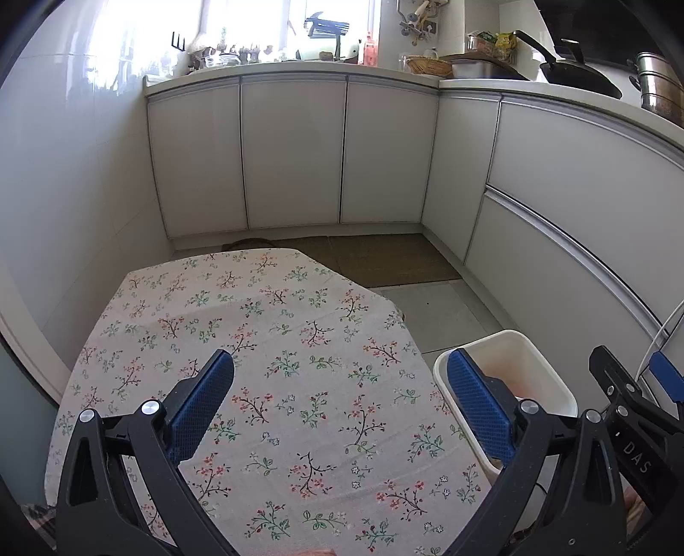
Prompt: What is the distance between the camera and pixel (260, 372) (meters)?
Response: ~0.338 m

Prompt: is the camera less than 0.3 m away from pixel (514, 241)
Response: no

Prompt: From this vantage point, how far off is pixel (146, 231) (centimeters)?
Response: ~80.7 cm

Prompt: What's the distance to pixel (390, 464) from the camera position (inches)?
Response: ~9.5 in

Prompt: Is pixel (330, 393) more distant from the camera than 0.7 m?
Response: no

